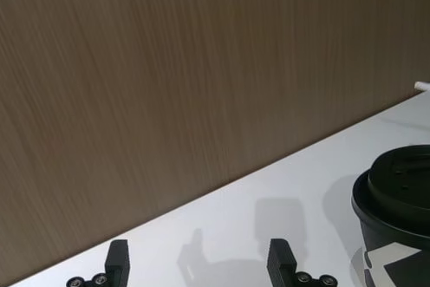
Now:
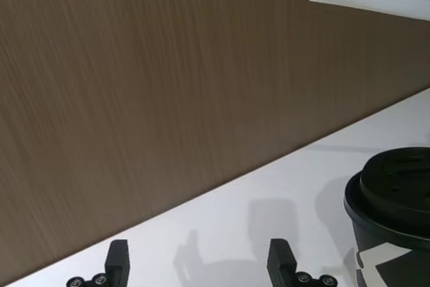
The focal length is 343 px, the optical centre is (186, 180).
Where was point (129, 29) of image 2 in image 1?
[133, 27]
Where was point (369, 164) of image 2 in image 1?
[378, 162]
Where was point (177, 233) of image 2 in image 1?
[182, 232]
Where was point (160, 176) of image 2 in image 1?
[166, 175]
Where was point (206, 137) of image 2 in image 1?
[212, 135]
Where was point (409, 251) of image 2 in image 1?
[418, 251]
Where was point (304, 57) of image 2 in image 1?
[311, 54]
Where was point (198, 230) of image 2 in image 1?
[203, 229]
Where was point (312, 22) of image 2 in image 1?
[319, 19]
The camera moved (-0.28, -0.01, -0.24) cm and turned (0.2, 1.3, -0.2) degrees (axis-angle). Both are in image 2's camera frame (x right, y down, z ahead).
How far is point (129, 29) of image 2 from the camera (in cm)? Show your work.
In image 1: (133, 27)
Lens distortion: small
Corrected for the turn = (133, 27) rotated by (-0.2, -1.3, 0.2) degrees = (126, 28)
Shift in x = 126 − 129 = -3 px, too small to triangulate
Depth ≈ 33.1 cm
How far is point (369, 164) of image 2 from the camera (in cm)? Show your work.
In image 1: (378, 162)
Lens distortion: small
Corrected for the turn = (378, 162) rotated by (-0.2, -1.3, 0.2) degrees = (368, 164)
Shift in x = 368 − 369 = -1 px, too small to triangulate
Depth ≈ 22.8 cm
